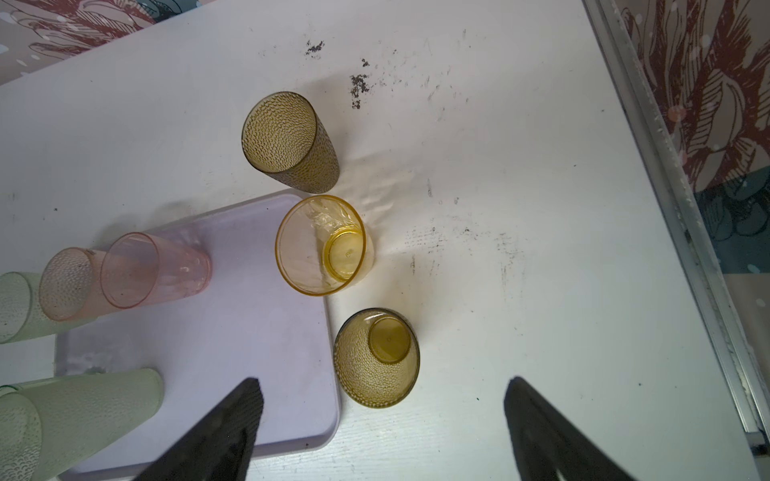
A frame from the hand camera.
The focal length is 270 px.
Prompt: Depth of the frosted green tumbler located at (62, 416) from the viewer?
Response: 0.235m.

Prompt: Range to the tray located at (250, 328)?
Response: About 0.326m from the camera.

Prompt: How far must the arm move sideways so the gripper is aligned with the tray located at (250, 328)?
Response: 0.158m to the left.

